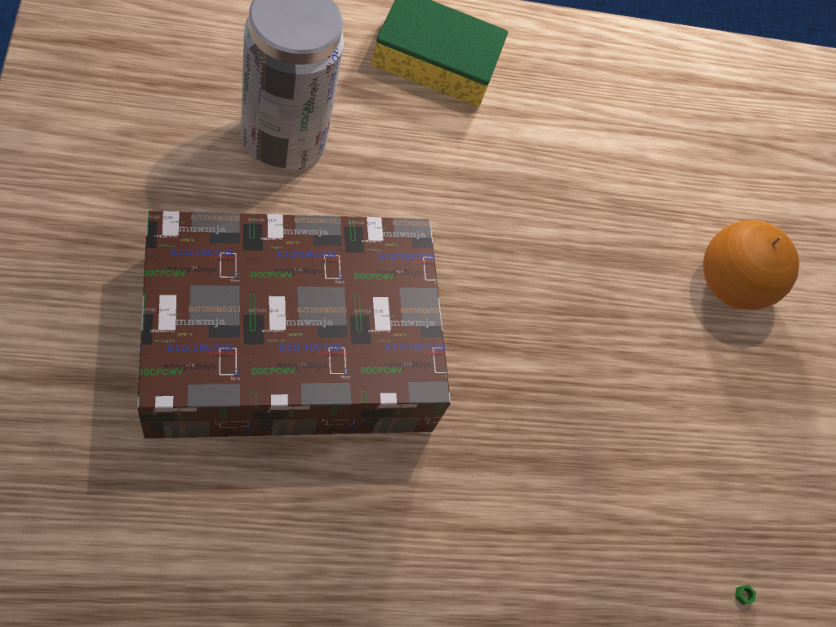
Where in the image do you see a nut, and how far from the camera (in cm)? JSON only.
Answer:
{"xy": [749, 593], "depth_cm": 67.7}

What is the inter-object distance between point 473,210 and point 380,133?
0.365 feet

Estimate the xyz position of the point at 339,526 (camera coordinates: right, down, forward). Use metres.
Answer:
(-0.057, 0.155, 0.641)

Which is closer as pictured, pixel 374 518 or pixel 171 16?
pixel 374 518

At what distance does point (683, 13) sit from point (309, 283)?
80.04 inches

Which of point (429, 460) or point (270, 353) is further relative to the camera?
point (429, 460)

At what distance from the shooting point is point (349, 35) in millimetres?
851

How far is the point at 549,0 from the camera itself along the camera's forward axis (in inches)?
89.69

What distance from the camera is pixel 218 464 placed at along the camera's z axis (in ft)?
2.112

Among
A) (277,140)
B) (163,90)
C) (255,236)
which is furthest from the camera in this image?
(163,90)

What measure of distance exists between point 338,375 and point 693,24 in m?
2.057

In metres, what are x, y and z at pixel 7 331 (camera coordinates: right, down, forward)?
(-0.305, 0.013, 0.657)

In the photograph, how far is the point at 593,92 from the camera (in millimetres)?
881

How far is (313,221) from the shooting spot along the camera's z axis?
26.60 inches

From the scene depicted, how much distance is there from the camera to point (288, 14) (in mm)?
651

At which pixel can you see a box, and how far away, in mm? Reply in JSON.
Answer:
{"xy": [289, 326], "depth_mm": 633}

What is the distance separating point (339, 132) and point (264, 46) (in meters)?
0.163

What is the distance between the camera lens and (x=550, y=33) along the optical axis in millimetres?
906

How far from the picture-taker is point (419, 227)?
0.692m
